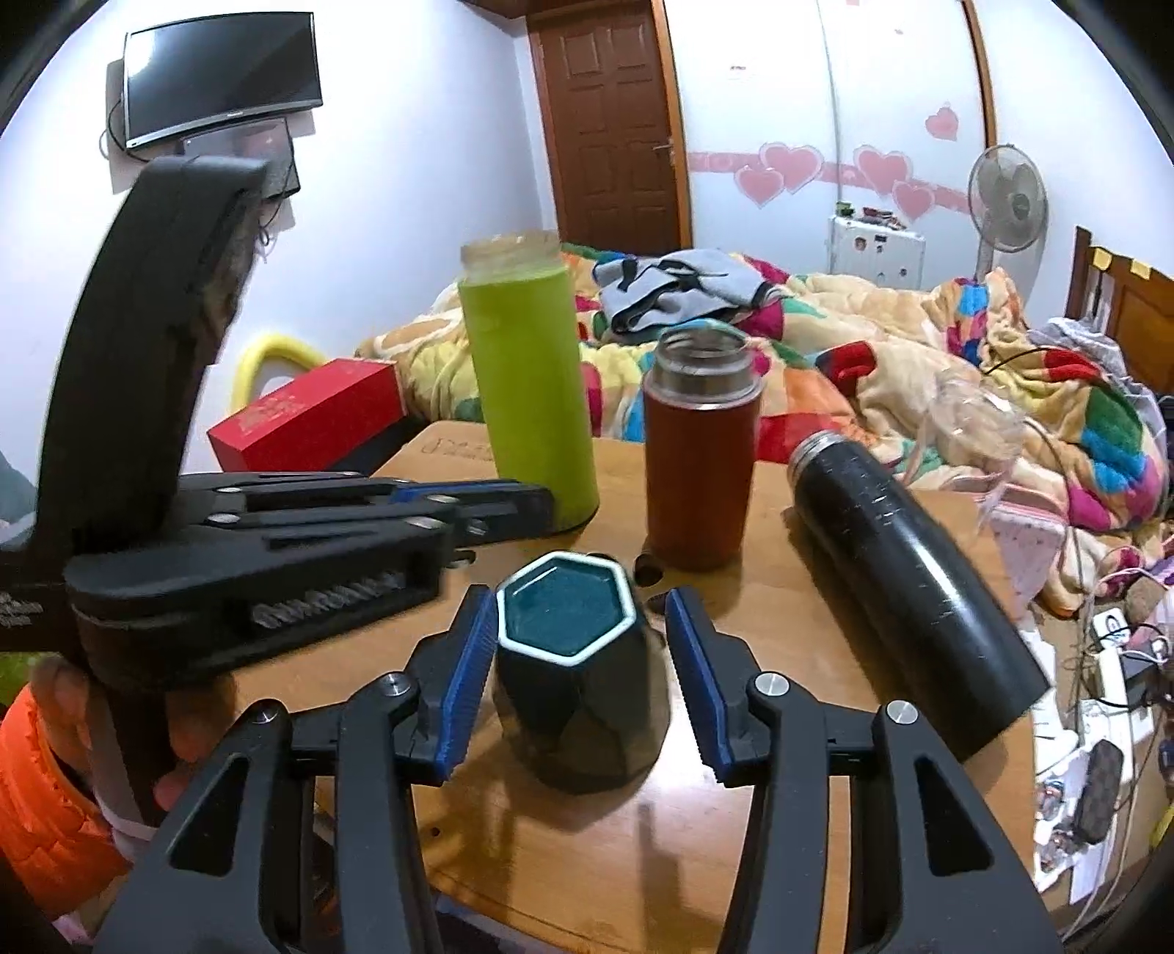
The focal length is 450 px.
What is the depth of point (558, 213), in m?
2.560
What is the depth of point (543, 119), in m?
2.140
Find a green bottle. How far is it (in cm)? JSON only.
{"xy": [515, 286], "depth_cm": 20.1}
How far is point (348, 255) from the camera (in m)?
1.327
